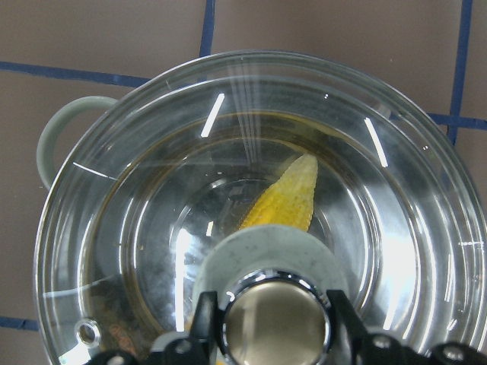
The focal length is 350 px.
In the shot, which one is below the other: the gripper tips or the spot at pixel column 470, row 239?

the gripper tips

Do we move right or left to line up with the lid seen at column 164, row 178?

left

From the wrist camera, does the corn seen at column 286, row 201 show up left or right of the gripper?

right

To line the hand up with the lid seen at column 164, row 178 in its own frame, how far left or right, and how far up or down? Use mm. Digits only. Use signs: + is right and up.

[-67, 54]

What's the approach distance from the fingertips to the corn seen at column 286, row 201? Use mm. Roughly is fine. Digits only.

83

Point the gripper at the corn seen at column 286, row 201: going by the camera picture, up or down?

up

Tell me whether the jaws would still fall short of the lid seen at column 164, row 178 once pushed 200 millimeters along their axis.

no

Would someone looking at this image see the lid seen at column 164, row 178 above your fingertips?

yes

